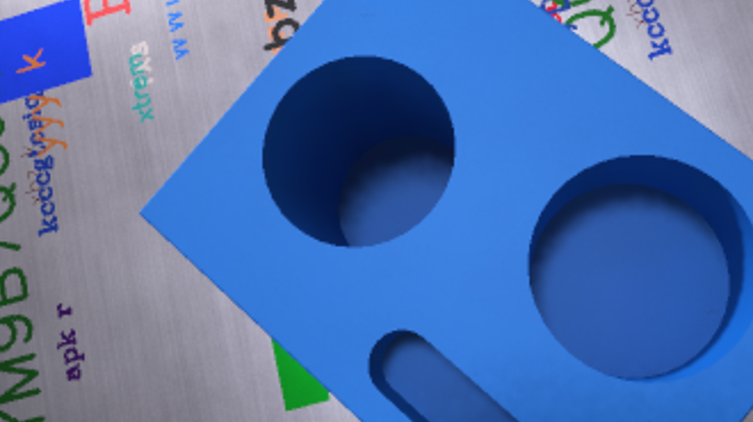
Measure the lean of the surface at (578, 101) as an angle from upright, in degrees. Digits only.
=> 90
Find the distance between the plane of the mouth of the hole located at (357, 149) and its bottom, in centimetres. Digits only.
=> 6.7
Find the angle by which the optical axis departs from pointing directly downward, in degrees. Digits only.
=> 15
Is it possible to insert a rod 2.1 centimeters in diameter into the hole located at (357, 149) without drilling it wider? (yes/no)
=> Yes.
